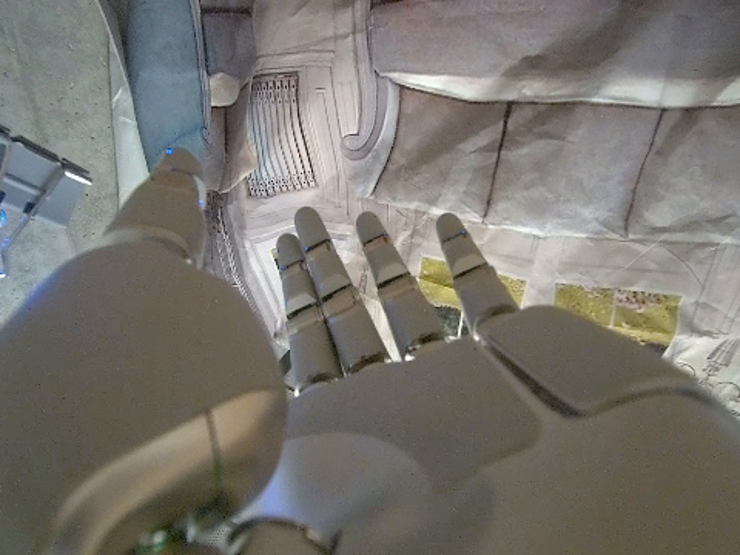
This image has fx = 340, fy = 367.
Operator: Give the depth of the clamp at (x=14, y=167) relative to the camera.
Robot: Around 17.0cm.
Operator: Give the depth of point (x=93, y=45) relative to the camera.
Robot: Around 62.0cm.
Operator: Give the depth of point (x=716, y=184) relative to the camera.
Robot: Around 44.4cm.
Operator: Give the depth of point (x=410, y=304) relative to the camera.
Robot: Around 12.5cm.
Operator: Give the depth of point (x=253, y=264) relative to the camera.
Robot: Around 74.0cm.
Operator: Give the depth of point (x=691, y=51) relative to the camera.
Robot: Around 40.5cm.
